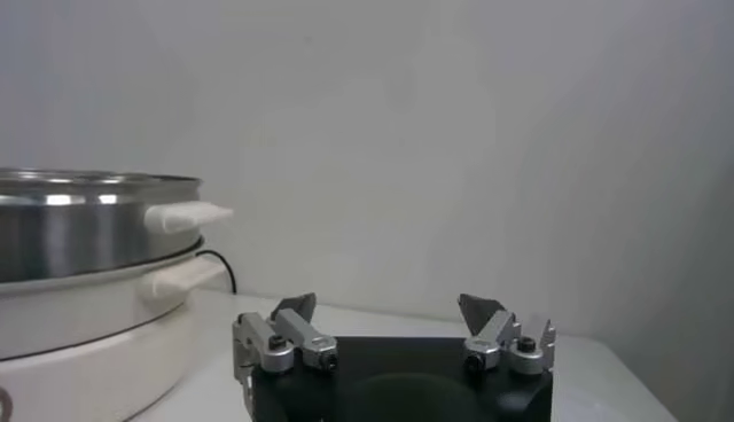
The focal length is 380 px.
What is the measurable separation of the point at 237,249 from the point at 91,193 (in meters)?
0.43

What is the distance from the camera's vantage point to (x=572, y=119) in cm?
54.9

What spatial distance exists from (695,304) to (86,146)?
1.11 m

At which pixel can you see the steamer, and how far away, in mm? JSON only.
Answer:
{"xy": [82, 224], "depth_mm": 274}

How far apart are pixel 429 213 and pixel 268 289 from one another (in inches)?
12.76

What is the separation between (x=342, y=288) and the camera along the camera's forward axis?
25.82 inches

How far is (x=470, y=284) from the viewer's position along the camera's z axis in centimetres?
60.4

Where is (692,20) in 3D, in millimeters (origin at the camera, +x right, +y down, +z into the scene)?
(436, -262, 508)

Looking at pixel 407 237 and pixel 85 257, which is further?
pixel 407 237

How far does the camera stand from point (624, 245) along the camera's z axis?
1.797ft

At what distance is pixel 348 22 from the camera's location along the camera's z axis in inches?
24.39

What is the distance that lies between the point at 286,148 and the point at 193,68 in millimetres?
241

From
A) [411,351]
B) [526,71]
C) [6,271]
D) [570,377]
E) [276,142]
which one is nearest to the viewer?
[411,351]

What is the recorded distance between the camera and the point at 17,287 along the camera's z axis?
249 mm

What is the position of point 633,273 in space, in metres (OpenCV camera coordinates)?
(0.386, 0.089, 0.548)

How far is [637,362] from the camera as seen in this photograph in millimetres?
559

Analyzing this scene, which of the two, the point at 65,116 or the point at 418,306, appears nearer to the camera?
the point at 418,306

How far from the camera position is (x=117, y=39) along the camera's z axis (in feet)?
2.39
